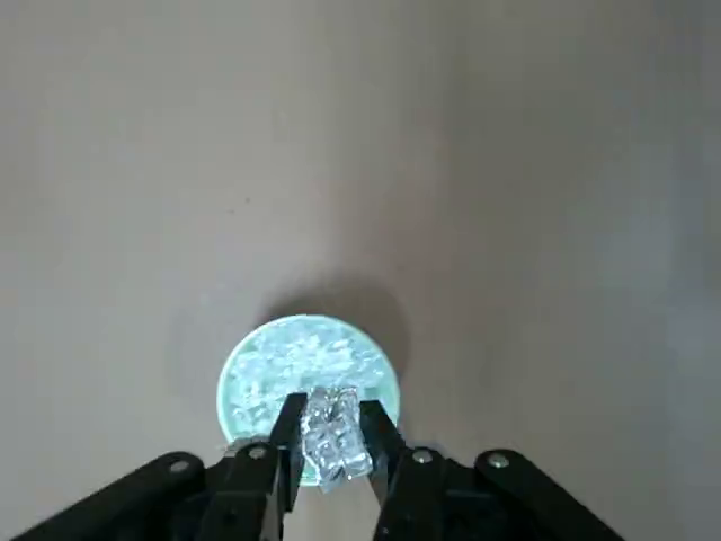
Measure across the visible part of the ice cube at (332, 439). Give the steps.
Actual span: about 2.9 cm
Endpoints: (321, 387), (342, 479)
Apparent span = sqrt((342 - 321)^2 + (479 - 387)^2) = 94 px
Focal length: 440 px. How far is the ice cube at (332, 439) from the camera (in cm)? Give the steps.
Distance = focal length * actual span / apparent span = 440 * 2.9 / 94 = 13.6 cm
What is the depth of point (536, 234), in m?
0.363
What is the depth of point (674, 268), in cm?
36.8
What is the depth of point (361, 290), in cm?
36.8
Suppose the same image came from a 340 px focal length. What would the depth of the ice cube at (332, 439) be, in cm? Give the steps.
Distance = focal length * actual span / apparent span = 340 * 2.9 / 94 = 10.5 cm
